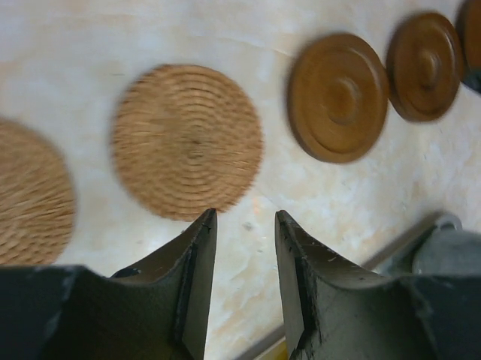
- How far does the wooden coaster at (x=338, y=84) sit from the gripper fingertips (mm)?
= 163
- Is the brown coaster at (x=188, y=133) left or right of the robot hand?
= left
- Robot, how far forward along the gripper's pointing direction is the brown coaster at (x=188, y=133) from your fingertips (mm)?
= 71
